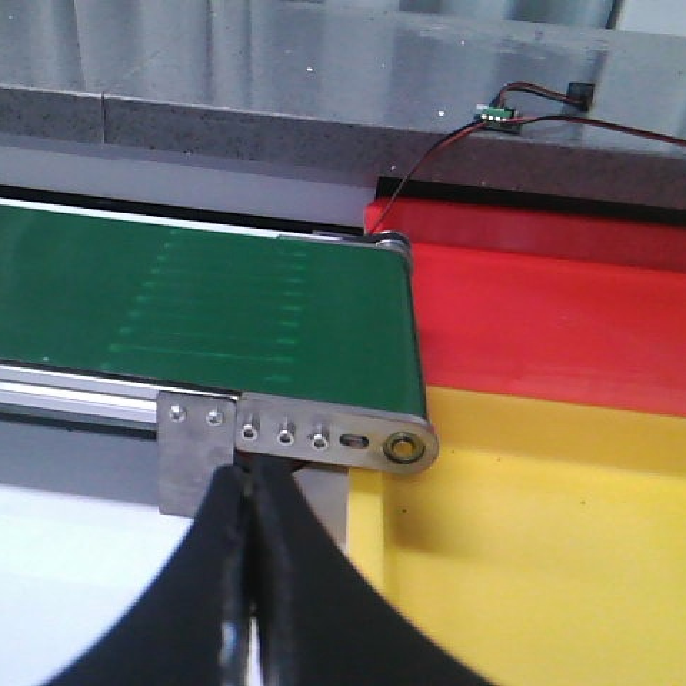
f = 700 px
The horizontal and vertical correction to target the yellow tray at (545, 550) is 13 centimeters to the right and 13 centimeters down.
The sideways correction needed to align the end effector with the green conveyor belt is 12 centimeters to the left.
The approach depth from the fingertips to the green conveyor belt is about 23 centimeters.
The picture puts the yellow tray at a depth of 31 centimeters.
